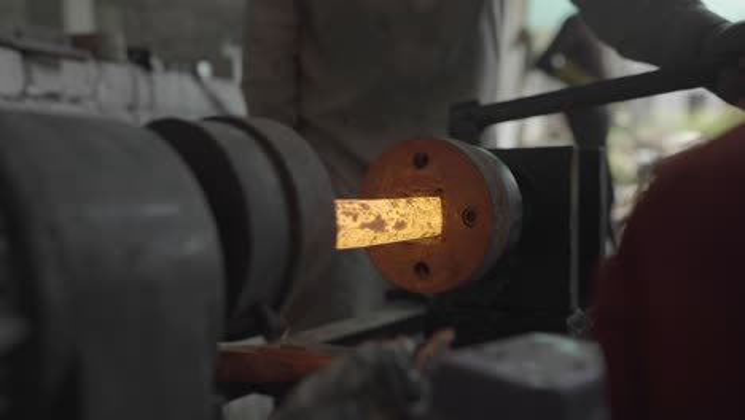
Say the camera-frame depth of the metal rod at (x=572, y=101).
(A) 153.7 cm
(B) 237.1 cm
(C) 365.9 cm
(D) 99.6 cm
(A)
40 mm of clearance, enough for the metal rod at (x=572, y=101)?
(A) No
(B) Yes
(B)
